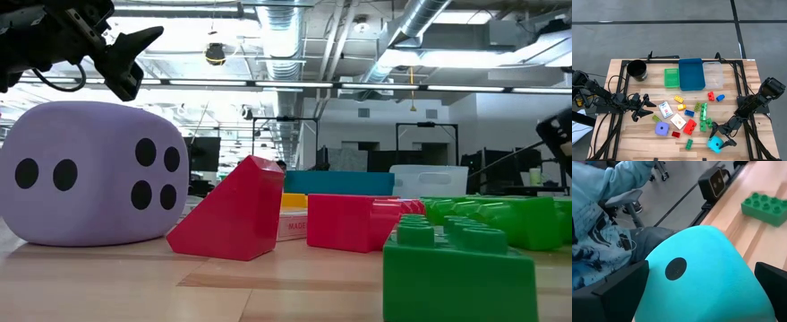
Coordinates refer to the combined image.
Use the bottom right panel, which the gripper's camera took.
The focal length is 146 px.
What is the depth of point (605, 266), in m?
0.61
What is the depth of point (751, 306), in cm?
7.0
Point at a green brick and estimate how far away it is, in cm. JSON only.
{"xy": [767, 207], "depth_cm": 19.7}
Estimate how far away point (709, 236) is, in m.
0.10
